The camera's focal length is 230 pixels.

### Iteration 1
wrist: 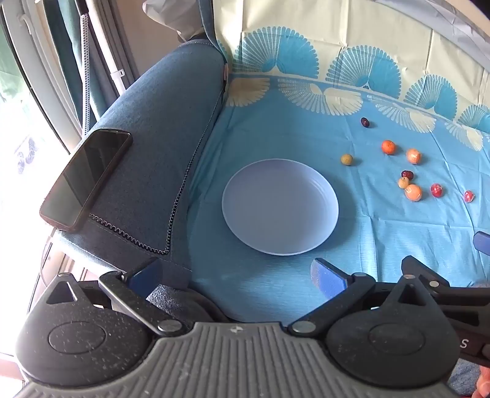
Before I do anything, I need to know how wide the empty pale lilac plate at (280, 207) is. About 19.8 cm.

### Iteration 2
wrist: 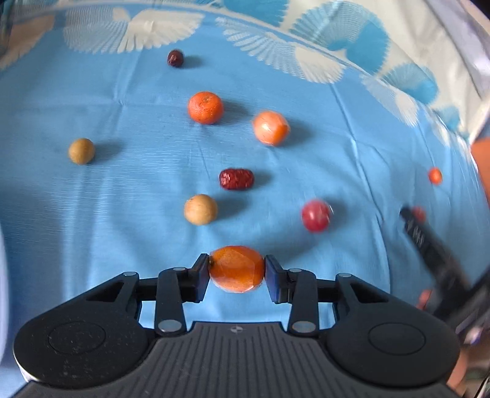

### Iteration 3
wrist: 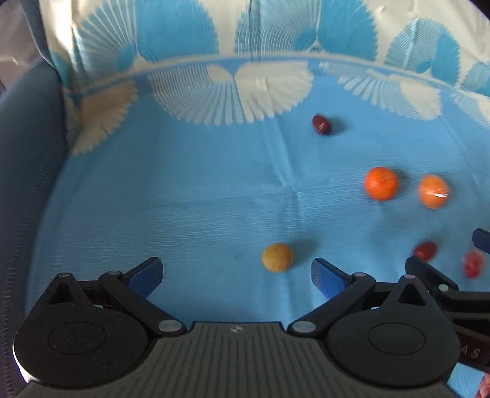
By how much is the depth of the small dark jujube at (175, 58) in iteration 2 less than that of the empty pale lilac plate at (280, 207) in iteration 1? 14.8 cm.
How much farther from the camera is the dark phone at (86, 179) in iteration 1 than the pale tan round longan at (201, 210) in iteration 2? 5.8 cm.
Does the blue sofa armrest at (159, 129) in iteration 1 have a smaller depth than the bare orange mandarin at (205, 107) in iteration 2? No.
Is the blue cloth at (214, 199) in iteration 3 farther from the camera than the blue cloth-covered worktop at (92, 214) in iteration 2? Yes.
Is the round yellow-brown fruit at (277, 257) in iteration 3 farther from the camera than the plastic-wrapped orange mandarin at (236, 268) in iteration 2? Yes.
